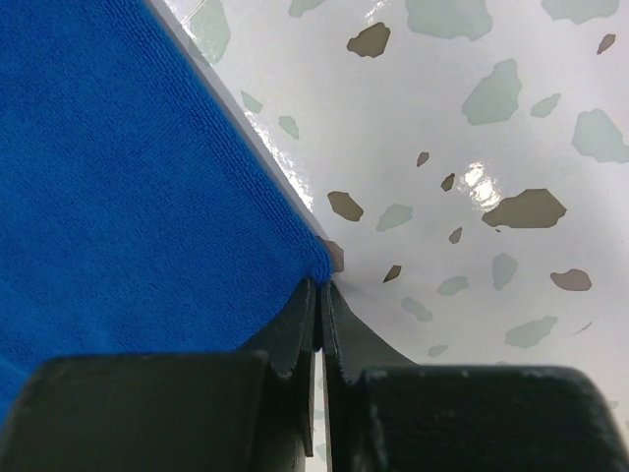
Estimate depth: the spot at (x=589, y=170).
11.9 centimetres from the camera.
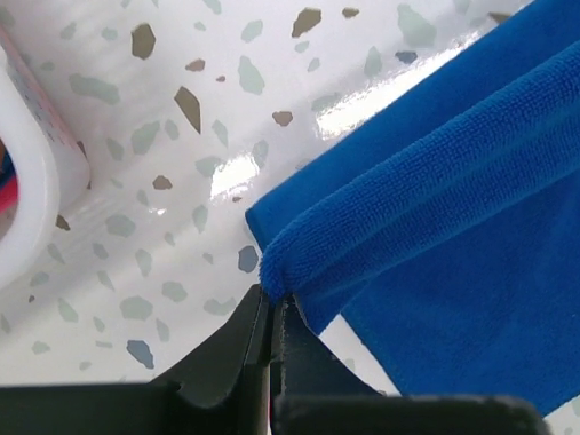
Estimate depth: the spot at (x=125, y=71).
25.2 centimetres from the camera.
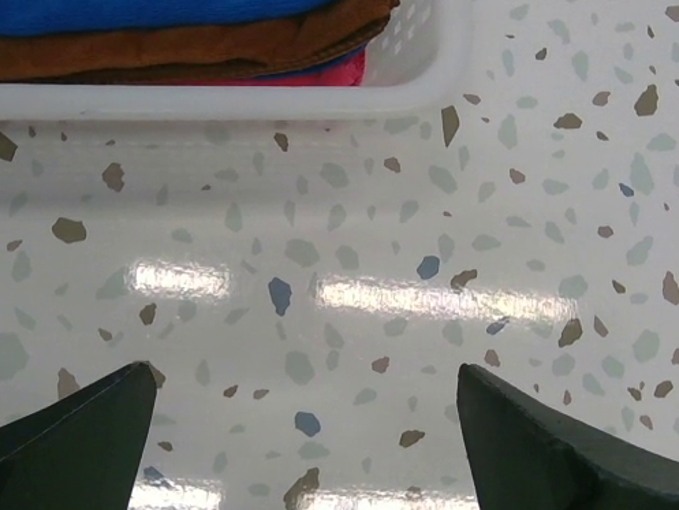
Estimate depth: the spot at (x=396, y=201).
32.2 centimetres from the camera.
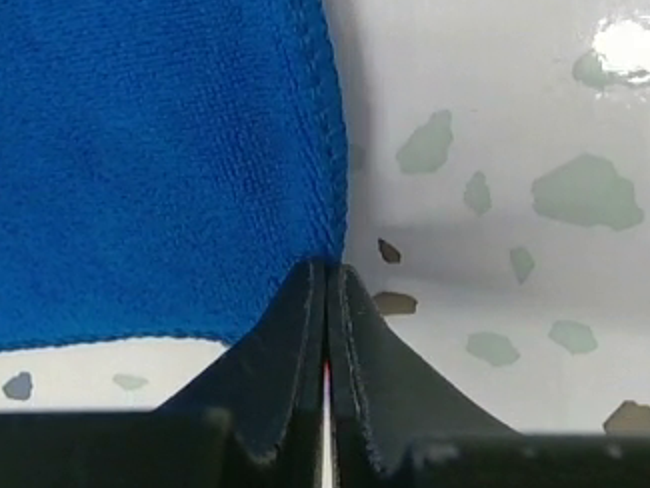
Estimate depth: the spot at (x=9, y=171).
16.3 centimetres from the camera.
